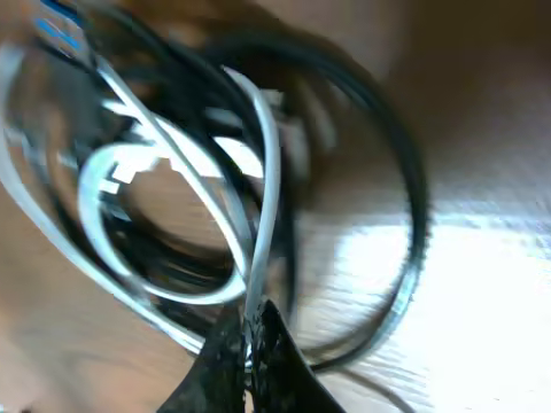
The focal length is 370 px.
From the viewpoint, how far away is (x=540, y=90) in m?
0.078

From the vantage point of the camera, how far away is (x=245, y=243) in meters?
0.108

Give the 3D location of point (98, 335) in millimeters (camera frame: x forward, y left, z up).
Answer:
(236, 118, -86)

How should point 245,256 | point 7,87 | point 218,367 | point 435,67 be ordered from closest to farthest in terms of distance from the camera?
point 218,367 → point 435,67 → point 245,256 → point 7,87

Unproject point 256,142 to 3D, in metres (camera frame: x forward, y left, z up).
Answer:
(0.104, 0.006, 0.018)

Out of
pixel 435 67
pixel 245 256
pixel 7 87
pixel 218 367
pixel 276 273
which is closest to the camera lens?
pixel 218 367

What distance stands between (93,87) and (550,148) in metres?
0.131

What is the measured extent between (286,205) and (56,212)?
135mm

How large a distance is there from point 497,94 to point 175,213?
0.106 m

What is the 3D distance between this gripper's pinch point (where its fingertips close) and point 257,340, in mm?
25

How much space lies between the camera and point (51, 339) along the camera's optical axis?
286 millimetres

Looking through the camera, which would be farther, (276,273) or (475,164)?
(276,273)

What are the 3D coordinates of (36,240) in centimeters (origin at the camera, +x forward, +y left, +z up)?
(21.4, 14.7, -2.1)

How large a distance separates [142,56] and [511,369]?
0.140 metres

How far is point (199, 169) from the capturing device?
112mm

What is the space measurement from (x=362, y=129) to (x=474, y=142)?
25 mm

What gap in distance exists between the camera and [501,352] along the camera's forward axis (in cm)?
10.8

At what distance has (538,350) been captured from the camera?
103 mm

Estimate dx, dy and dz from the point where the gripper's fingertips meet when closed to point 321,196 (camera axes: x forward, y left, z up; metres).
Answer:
(0.016, -0.023, 0.037)

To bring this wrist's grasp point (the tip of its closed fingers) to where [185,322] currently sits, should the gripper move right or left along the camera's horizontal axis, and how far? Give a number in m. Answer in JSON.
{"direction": "left", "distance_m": 0.030}

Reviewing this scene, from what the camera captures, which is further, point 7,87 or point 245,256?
point 7,87

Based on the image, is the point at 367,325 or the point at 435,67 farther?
the point at 367,325

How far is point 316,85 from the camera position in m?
0.096

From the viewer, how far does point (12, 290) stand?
0.280 meters

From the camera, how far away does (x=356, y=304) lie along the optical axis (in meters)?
0.123

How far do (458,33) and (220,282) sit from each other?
0.104m

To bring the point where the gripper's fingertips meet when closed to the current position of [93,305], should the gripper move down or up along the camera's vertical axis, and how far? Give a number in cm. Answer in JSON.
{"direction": "down", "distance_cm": 2.7}
